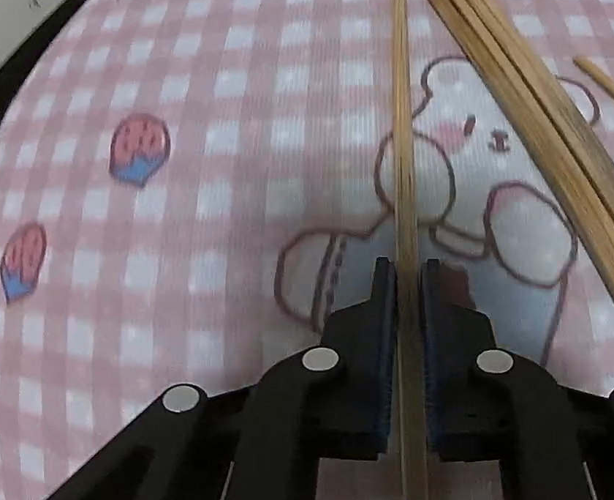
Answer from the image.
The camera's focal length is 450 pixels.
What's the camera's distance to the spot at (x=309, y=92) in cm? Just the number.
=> 15.5
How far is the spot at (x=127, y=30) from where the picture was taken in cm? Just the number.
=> 18.4
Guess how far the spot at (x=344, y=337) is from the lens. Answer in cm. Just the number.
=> 9.3
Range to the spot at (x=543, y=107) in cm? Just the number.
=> 13.4
